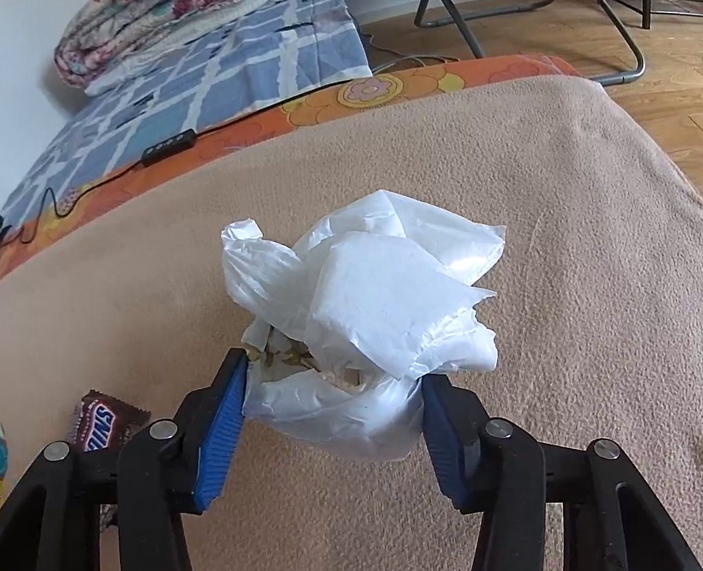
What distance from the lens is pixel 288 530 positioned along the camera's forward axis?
0.125m

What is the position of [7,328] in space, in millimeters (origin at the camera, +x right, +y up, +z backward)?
(-335, -50, -256)

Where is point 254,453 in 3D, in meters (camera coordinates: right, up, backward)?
(-0.040, -0.072, -0.147)

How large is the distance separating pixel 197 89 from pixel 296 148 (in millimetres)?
408

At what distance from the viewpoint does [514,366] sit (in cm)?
14.1

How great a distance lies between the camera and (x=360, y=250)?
0.105 metres

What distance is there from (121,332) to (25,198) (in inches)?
27.68

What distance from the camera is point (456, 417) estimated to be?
0.272 feet

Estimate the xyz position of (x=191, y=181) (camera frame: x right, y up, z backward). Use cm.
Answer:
(-12.1, 7.8, -26.2)

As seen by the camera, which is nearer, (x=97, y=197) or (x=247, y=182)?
(x=247, y=182)

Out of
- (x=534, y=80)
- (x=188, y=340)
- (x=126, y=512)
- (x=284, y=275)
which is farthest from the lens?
(x=534, y=80)

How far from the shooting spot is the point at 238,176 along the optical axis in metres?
0.249

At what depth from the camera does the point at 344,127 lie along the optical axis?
24.8 cm

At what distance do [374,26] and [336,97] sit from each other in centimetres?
123.5

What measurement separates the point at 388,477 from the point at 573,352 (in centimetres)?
8.9

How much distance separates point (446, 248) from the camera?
0.407 ft

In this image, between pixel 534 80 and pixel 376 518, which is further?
pixel 534 80

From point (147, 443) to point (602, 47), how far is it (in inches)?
51.25

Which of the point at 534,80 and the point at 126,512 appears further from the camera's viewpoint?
the point at 534,80

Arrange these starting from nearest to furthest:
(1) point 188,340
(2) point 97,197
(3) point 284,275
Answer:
(3) point 284,275
(1) point 188,340
(2) point 97,197

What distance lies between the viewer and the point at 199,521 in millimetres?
133

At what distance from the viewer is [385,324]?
0.095 metres

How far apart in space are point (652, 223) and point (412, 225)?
145mm
